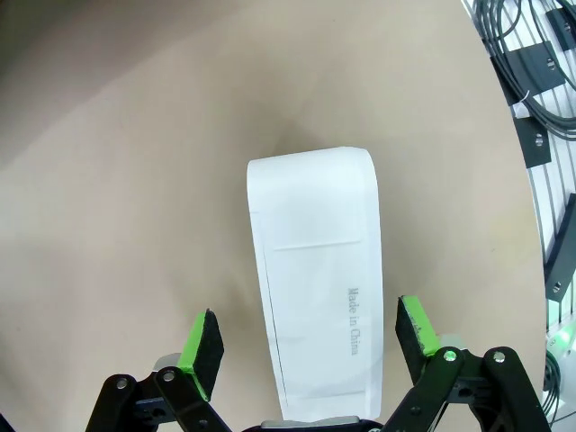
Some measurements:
proximity winner the point at <345, 225> vs the point at <214, 63>: point at <345, 225>
the point at <77, 53> distance to camera (centimeters): 16
estimated depth of the point at <193, 134> (centimeters): 18
Euclidean the point at <161, 90>–the point at <77, 53> (centimeters): 7
measured distance the point at <345, 225> to the point at <193, 134> (centimeters): 11
the point at <445, 237> camera distance (centimeters): 19
